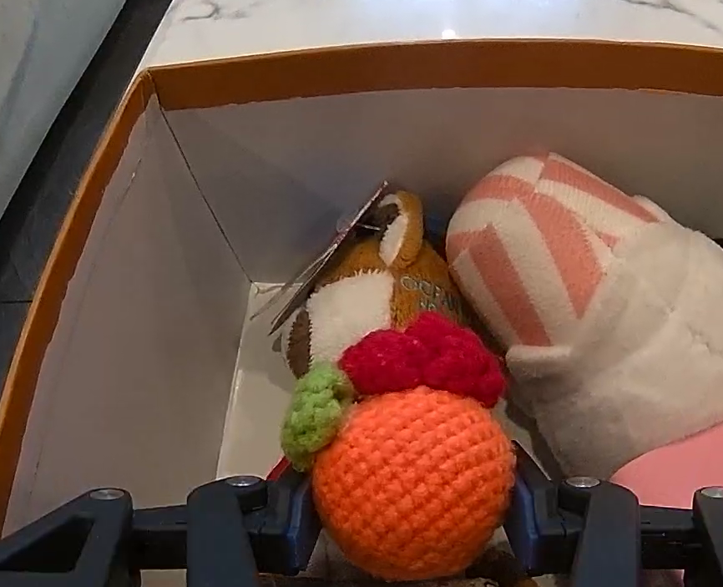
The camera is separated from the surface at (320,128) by 0.17 metres.
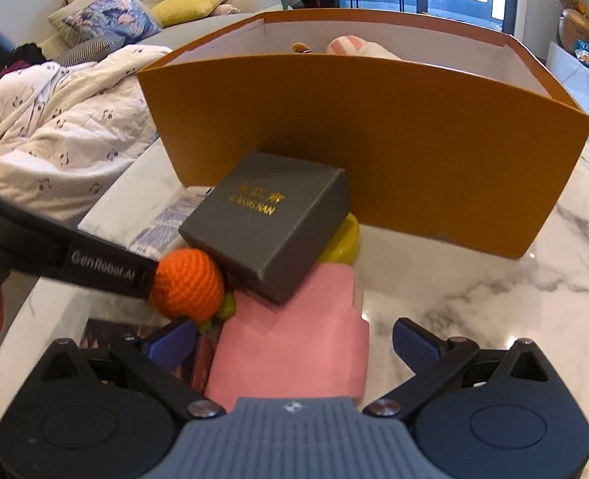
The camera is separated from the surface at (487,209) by 0.16 metres.
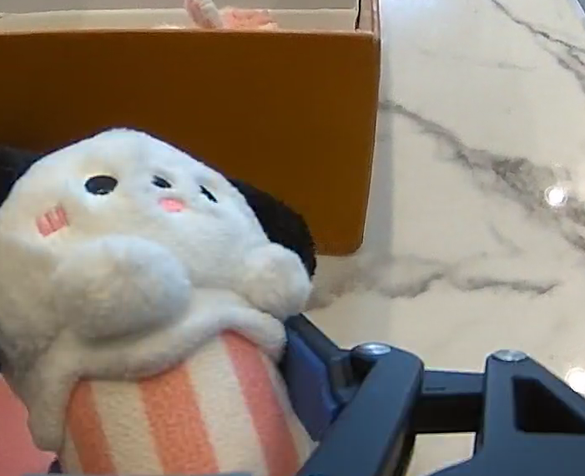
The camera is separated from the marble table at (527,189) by 0.33 metres.
